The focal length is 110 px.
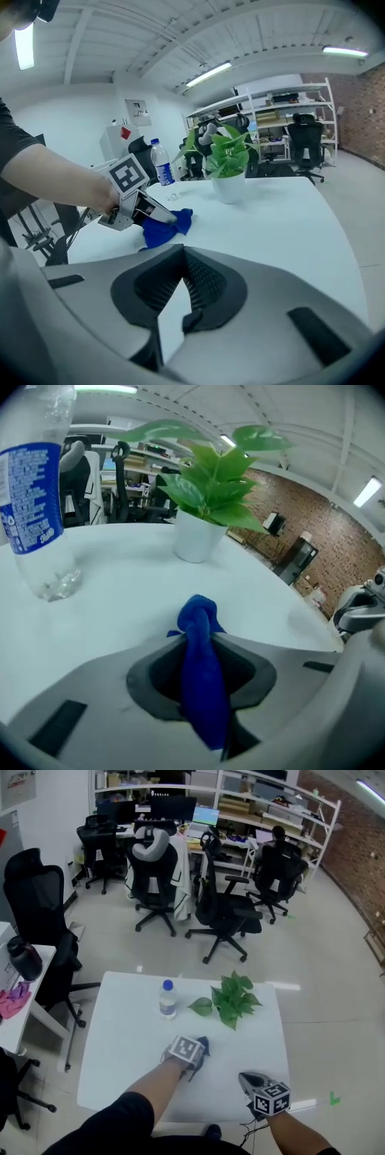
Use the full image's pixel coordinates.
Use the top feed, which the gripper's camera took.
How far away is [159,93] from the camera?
226.6cm

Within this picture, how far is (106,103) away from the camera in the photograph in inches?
53.56

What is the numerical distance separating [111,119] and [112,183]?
220.0 cm

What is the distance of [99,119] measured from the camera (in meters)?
1.337

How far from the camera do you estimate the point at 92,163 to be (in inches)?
53.68

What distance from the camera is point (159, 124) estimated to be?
233.1cm

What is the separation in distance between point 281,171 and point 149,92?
3.036 metres

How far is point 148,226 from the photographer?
0.244m

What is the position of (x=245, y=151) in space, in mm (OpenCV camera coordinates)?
(120, -92, 235)

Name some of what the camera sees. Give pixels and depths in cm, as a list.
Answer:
- cloth (166, 227): 25.3 cm

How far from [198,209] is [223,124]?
0.783 ft

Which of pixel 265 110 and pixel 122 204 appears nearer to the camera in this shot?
pixel 122 204

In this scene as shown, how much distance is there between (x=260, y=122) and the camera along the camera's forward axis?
226.2 centimetres

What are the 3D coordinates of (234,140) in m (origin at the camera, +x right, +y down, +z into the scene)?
(0.093, -0.113, 0.230)

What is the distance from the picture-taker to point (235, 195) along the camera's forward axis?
0.965ft

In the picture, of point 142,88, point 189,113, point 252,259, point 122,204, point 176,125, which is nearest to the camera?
point 252,259

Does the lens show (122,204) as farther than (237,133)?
No

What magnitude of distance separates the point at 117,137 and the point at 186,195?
1.555 meters
